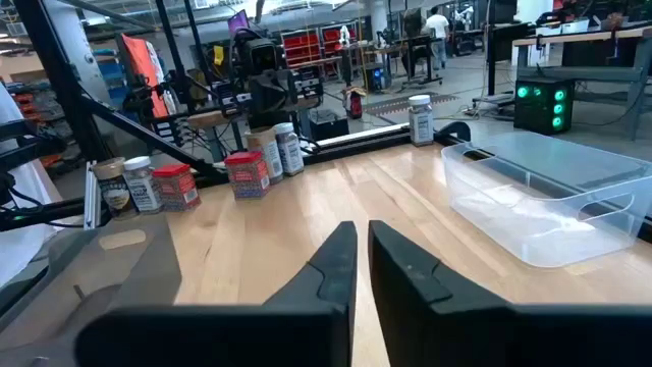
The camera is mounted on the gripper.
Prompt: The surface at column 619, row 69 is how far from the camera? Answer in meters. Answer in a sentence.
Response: The surface at column 619, row 69 has a depth from the camera of 2.575 m.

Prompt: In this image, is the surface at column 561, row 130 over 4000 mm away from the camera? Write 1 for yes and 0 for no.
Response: 0

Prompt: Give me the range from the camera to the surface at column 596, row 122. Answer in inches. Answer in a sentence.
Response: Measured from the camera, the surface at column 596, row 122 is 118.8 in away.

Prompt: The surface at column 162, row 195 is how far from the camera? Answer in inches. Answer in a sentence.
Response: Seen from the camera, the surface at column 162, row 195 lies at a depth of 25.0 in.

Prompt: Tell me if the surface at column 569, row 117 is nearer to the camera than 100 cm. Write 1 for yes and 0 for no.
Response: 0

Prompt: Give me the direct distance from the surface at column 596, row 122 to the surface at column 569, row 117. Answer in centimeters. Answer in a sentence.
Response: The actual distance between the surface at column 596, row 122 and the surface at column 569, row 117 is close to 27.7 cm.

